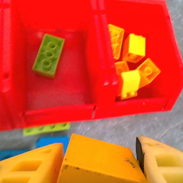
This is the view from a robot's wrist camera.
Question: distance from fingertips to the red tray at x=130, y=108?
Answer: I estimate 5.5 in.

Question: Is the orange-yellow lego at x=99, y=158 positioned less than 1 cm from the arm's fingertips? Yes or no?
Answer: no

